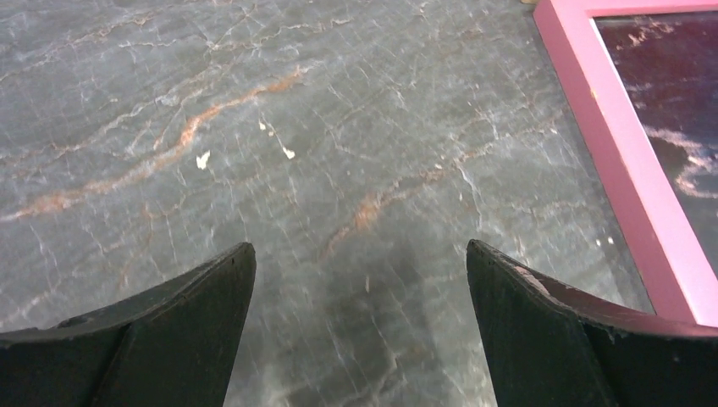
distance from camera to the spot at (619, 172)? 201 millimeters
distance from camera to the spot at (345, 259)? 186 millimeters
distance from camera to the spot at (285, 32)? 242 millimeters
distance from camera to the spot at (555, 359)? 81 millimeters
distance from camera to the spot at (57, 78)? 218 millimeters
distance from camera to the spot at (544, 331)? 85 millimeters
I'd like the distance from the camera to the spot at (216, 66). 228 millimeters
